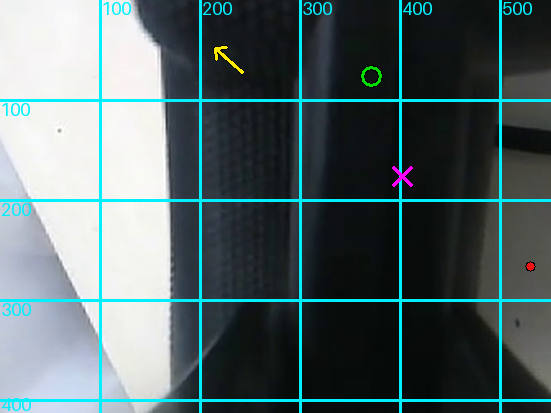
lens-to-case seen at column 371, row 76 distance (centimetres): 9
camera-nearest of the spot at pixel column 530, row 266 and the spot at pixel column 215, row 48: spot at pixel column 215, row 48
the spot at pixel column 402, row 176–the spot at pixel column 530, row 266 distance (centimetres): 13
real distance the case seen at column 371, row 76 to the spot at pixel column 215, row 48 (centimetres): 2
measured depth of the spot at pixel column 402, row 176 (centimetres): 10
